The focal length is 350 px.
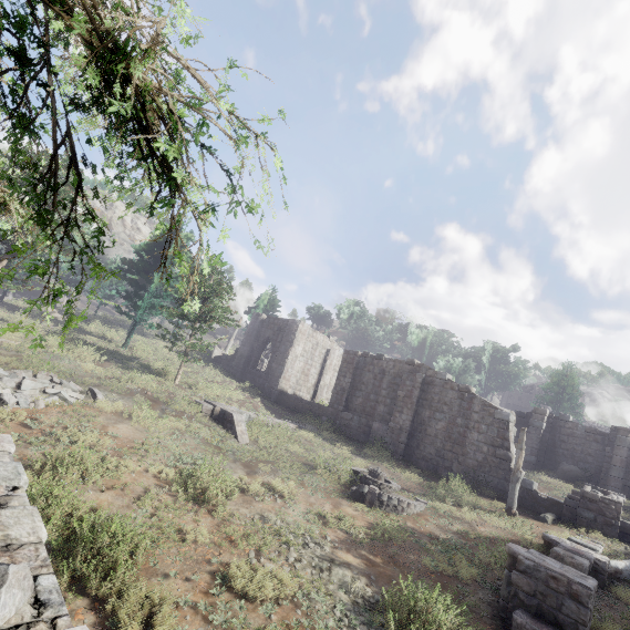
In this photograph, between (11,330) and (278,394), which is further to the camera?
(278,394)

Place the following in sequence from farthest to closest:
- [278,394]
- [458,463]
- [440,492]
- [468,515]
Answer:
[278,394], [458,463], [440,492], [468,515]

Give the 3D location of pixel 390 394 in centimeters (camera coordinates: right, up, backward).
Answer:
(476, -520, -2265)

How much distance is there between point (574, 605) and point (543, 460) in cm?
2004

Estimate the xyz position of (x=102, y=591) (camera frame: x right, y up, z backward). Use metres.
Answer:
(-3.44, -4.49, -5.38)

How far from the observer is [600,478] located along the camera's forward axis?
21897mm

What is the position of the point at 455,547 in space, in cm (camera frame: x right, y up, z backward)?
(430, -719, -1075)

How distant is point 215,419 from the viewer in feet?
55.4

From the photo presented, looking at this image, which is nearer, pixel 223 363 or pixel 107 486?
pixel 107 486

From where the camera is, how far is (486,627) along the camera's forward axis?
7.03 metres

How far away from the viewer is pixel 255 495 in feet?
35.5

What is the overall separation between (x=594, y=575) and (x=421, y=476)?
8.41 meters

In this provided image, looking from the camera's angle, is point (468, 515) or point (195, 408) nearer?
point (468, 515)

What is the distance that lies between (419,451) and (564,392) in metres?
28.2

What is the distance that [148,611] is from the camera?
5.46 m

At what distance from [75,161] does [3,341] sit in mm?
19749

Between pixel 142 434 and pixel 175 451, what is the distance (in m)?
1.38

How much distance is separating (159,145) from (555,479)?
2610 cm

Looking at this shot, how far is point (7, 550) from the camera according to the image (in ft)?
8.53

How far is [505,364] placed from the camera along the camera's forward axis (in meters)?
58.6

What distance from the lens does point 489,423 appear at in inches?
731

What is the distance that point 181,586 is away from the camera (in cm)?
624

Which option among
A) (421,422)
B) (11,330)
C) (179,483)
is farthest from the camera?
(421,422)
